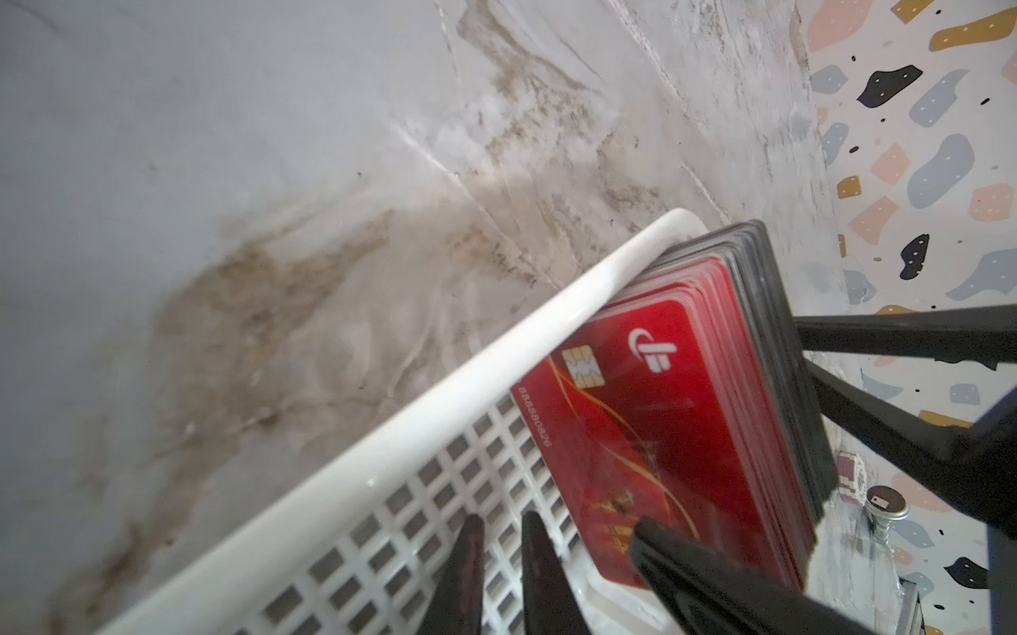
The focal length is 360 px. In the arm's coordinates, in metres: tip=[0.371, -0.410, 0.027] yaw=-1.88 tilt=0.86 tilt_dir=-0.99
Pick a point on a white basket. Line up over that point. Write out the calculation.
White basket: pixel (385, 435)
Where the gripper would land: (488, 524)
Gap right in the picture ≈ -0.043 m
Gap up in the picture ≈ 0.029 m
Picture right, in the arm's axes = (cos(yaw), sin(yaw)) = (cos(-1.88), sin(-1.88)) = (-0.304, -0.953)
Picture up, in the arm's axes = (-sin(yaw), cos(yaw)) = (0.953, -0.304)
Move = gap right × picture right + gap up × picture up = -0.043 × (-0.304, -0.953) + 0.029 × (0.953, -0.304) = (0.041, 0.032) m
Target = tip + move = (0.371, -0.410) + (0.041, 0.032) = (0.412, -0.378) m
Length of the move = √(0.041² + 0.032²) = 0.052 m
Lined up already (within 0.02 m)? 0.052 ≥ 0.02, so no
